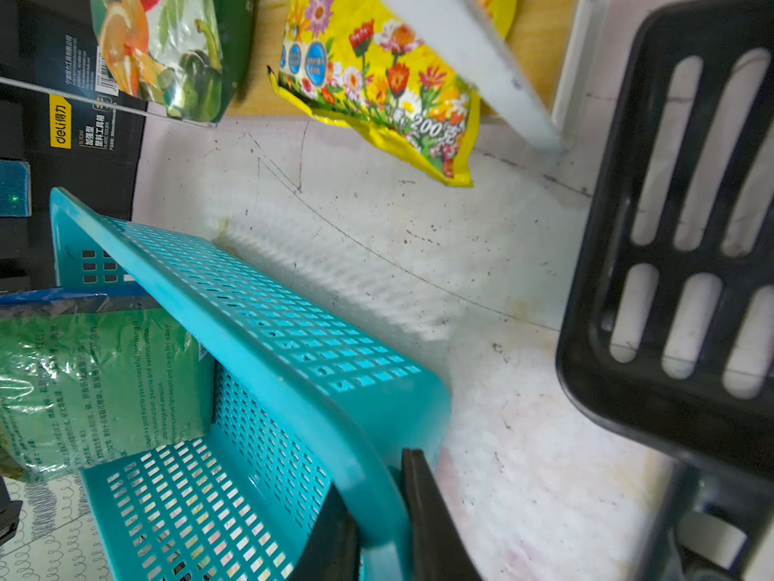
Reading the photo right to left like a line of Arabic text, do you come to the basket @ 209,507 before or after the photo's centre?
after

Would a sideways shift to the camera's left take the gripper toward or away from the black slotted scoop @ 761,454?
away from

